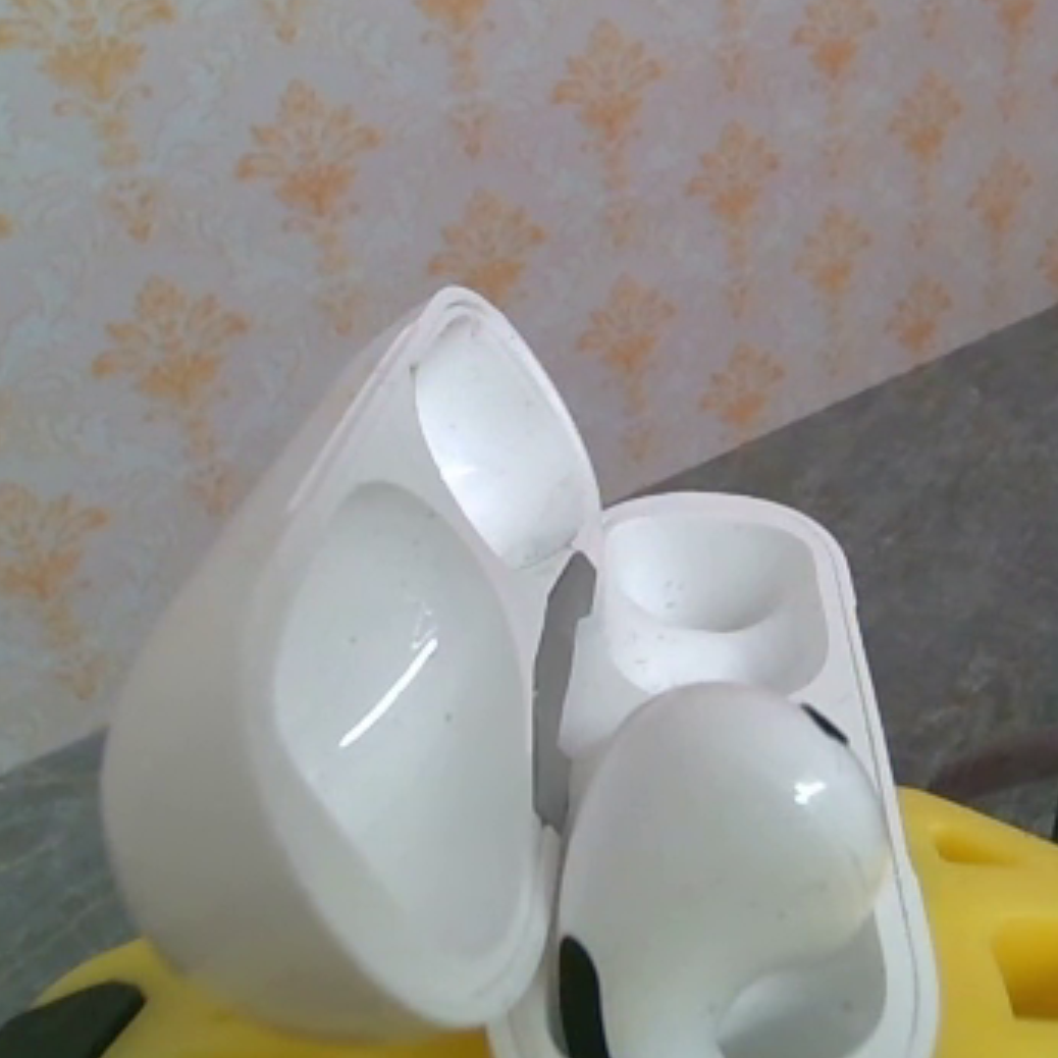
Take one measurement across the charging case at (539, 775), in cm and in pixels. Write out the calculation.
Real size ~ 4.2 cm
Edges: (209, 553), (934, 1041)
Size in pixels = sqrt((934 - 209)**2 + (1041 - 553)**2) = 874 px
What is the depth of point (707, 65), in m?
0.58
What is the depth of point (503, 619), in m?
0.07
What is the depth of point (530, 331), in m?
0.58
